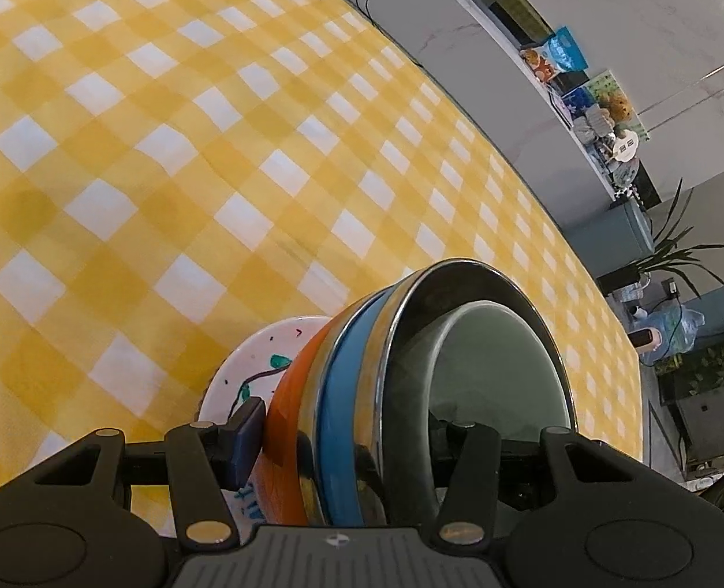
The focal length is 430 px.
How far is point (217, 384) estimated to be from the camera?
0.549ft

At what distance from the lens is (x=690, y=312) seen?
1.882 m

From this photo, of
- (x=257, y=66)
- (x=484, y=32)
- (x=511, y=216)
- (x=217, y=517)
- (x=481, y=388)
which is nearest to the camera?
(x=217, y=517)

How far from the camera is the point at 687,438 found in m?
2.462

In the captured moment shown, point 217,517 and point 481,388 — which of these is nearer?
point 217,517

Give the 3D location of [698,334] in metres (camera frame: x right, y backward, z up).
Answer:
(2.132, -2.090, -0.234)

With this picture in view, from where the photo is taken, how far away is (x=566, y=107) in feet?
4.988

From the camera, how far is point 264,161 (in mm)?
251

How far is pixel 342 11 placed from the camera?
401 millimetres

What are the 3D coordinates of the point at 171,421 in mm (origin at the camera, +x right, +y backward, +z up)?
(-80, -165, -54)

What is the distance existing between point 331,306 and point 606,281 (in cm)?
199.2

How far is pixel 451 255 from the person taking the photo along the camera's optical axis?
1.140ft

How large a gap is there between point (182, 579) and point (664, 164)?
214.7 cm

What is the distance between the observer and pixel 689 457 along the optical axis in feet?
8.234

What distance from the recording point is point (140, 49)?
21.5 cm

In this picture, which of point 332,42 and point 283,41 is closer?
point 283,41

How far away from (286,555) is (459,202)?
371 millimetres

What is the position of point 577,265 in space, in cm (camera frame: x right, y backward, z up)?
(31.4, -57.1, 4.2)

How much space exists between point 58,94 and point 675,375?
303.7 centimetres

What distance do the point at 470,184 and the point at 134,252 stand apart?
33.7cm

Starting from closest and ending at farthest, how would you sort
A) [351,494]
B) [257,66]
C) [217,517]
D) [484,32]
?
1. [217,517]
2. [351,494]
3. [257,66]
4. [484,32]

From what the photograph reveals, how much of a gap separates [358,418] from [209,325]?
0.388 feet

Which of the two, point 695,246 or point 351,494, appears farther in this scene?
point 695,246
